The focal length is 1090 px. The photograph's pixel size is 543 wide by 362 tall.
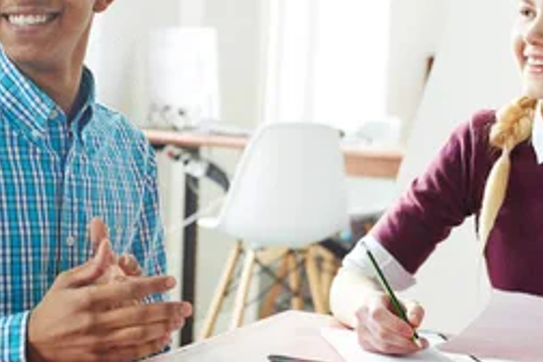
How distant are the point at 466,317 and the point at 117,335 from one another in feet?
5.55

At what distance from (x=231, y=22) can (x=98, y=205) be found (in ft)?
12.5

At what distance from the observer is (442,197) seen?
1771mm

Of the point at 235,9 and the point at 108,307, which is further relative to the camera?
the point at 235,9

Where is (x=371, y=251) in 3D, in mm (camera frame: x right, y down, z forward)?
(151, 106, 1719)

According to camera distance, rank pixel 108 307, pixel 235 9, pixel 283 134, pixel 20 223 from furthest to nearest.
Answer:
1. pixel 235 9
2. pixel 283 134
3. pixel 20 223
4. pixel 108 307

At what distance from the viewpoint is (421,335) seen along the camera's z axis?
1491 mm

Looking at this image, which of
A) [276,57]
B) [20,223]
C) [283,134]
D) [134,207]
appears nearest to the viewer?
[20,223]

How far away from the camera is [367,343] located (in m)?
1.39

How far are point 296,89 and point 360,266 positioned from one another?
6109 mm

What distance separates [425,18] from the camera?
8.44 meters

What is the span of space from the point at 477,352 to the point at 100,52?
3164 mm

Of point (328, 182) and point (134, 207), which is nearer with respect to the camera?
point (134, 207)

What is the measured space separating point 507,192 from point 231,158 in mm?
3399

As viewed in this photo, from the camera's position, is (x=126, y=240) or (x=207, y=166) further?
(x=207, y=166)

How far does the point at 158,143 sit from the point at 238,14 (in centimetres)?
127

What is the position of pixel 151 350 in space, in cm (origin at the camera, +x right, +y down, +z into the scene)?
(-13, 19, 121)

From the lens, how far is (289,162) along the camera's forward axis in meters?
3.76

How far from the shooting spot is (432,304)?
8.94ft

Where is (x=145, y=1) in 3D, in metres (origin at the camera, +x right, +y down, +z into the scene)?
(-0.52, -0.75, 4.48)

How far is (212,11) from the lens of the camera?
5.01 m

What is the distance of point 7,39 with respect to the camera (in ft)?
4.70

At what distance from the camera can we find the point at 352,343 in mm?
1434
